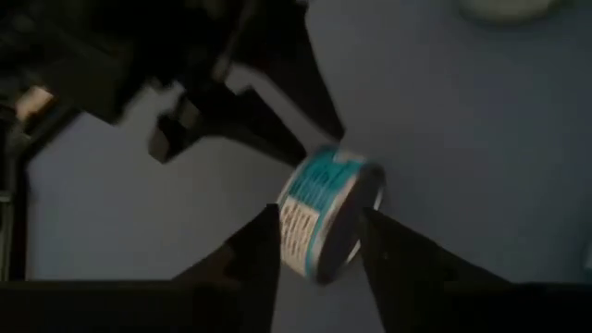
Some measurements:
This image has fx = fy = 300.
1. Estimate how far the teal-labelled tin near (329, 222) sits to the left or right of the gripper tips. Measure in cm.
0.5 cm right.
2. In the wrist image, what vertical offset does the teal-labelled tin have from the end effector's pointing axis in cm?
2.0 cm down.
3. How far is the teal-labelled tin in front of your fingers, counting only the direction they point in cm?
3.4 cm.
